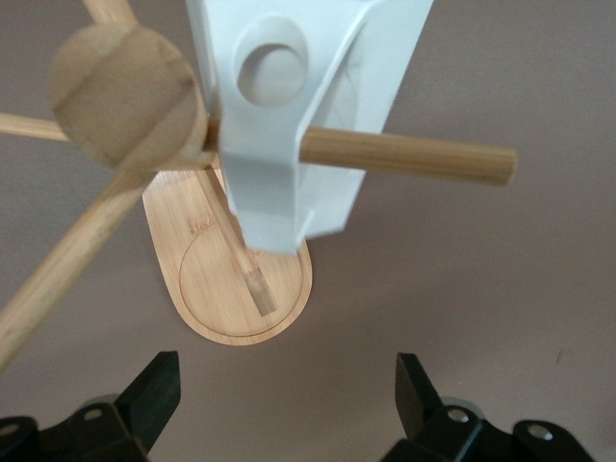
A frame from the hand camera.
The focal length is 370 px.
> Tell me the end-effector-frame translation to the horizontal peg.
3.5 cm to the right; 8.7 cm up; 6.9 cm back
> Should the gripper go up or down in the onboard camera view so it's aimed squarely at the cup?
up
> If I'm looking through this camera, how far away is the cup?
9.1 cm
